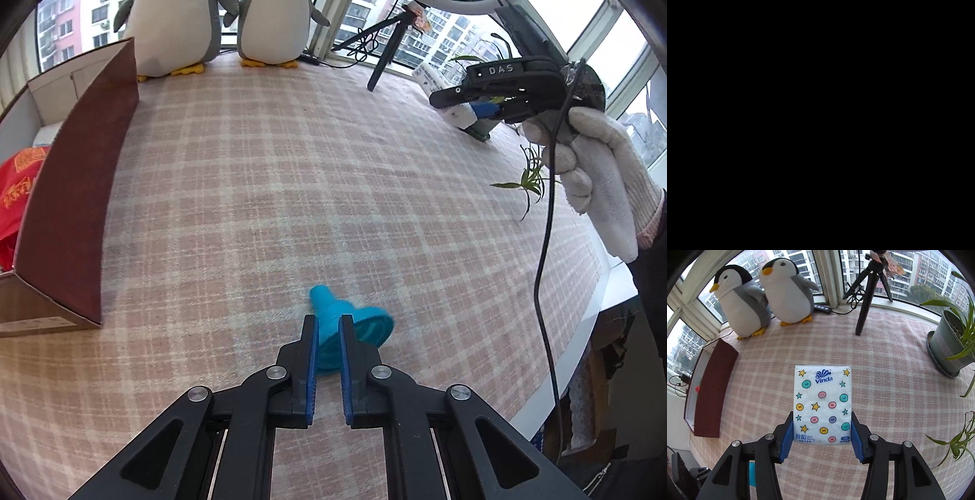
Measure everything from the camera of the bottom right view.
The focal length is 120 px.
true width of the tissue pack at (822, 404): 5.1 centimeters
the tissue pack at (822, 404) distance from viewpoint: 10.1 centimeters
